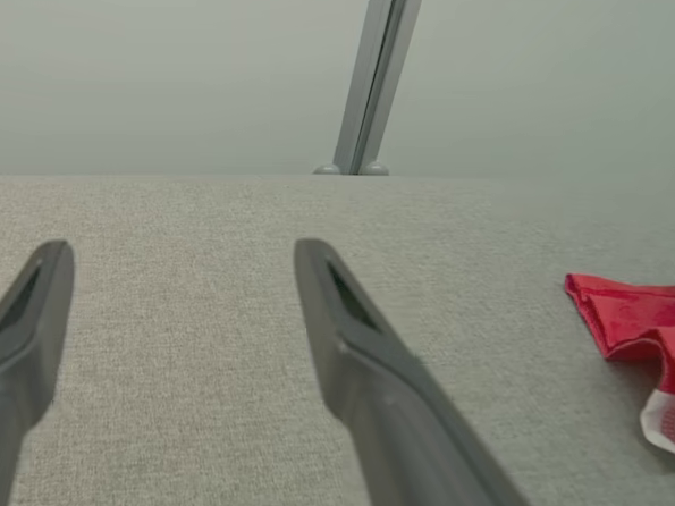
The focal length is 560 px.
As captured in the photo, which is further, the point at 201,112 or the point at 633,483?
the point at 201,112

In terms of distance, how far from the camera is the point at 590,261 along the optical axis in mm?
405

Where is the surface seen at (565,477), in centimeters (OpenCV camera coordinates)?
(8.5, 8.5, 25.4)

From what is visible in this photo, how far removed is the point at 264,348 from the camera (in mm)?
270

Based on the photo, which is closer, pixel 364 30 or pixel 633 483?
pixel 633 483

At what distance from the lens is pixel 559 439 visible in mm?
270

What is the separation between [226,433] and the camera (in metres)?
0.229

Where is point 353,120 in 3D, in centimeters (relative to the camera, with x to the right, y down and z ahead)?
(2.2, -17.6, 77.1)

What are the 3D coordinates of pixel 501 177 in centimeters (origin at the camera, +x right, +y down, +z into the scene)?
(23.8, -11.4, 91.0)

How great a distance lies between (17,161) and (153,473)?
57.4 cm

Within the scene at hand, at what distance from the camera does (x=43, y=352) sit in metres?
0.077

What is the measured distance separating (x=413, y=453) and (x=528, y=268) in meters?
0.327

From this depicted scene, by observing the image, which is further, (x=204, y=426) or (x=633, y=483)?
(x=633, y=483)

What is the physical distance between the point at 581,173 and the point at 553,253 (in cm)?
59.1

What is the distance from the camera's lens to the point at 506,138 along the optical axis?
87.1 centimetres

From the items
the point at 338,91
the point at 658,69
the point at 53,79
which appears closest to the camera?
the point at 53,79

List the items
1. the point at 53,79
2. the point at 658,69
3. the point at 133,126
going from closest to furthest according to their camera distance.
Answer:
the point at 53,79 → the point at 133,126 → the point at 658,69

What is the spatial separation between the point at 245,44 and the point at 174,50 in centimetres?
8.7

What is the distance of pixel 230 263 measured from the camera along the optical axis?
0.323 metres

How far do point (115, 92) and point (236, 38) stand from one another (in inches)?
6.36

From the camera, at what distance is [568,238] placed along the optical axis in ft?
1.413

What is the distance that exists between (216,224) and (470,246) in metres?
0.162

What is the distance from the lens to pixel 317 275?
98mm
